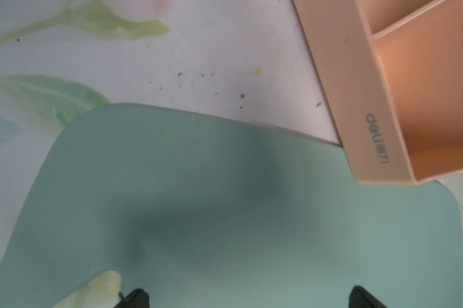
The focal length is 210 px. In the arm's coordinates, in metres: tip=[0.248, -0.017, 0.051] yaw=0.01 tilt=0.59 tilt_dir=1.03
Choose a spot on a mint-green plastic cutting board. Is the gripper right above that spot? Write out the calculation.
Mint-green plastic cutting board: pixel (230, 217)
Where the gripper would land: (228, 251)
Error right in the image ~ 0.001 m
Error up in the image ~ 0.020 m
Image right, in the arm's axes = (cos(yaw), sin(yaw)) = (cos(0.01), sin(0.01)) = (1.000, 0.010)
Image up, in the arm's axes = (-sin(yaw), cos(yaw)) = (-0.010, 1.000)
Move = error right * image right + error up * image up = 0.001 * (1.000, 0.010) + 0.020 * (-0.010, 1.000) = (0.001, 0.020) m
New position = tip + move = (0.248, -0.017) + (0.001, 0.020) = (0.249, 0.003) m
Distance to move = sqrt(0.001**2 + 0.020**2) = 0.02002 m
Lined up (within 0.02 m)? 0.02002 >= 0.02, so no
